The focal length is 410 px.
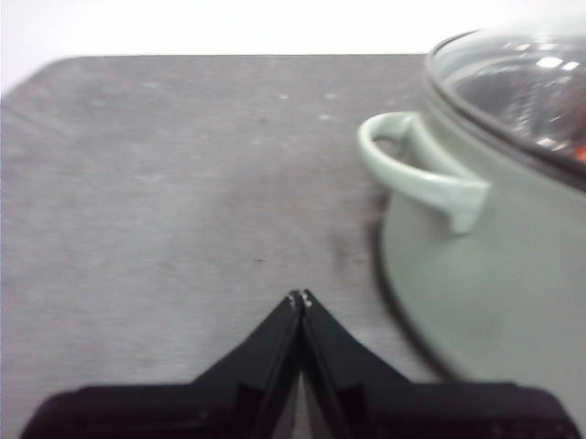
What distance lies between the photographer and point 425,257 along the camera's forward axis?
0.213 m

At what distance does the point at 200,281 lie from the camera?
0.946ft

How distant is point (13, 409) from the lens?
0.701 feet

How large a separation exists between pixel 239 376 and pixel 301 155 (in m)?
0.367

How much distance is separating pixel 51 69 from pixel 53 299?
515mm

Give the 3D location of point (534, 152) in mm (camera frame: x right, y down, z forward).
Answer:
(82, -24, 147)

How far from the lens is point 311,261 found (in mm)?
307

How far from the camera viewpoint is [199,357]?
0.241 metres

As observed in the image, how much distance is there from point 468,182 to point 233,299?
0.561ft

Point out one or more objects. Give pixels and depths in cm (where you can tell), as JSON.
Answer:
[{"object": "pumpkin", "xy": [577, 154]}, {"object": "steamer", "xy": [494, 273], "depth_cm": 17.4}]

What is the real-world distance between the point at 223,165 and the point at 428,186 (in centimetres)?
28.0

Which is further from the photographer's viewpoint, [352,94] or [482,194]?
[352,94]

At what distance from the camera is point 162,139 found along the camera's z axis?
458 mm

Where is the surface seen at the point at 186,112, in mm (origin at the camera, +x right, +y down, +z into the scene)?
(-141, -133, 517)

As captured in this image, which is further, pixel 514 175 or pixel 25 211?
pixel 25 211

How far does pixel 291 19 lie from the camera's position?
27.86 inches

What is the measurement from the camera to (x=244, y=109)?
20.90 inches

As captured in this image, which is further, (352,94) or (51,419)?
(352,94)
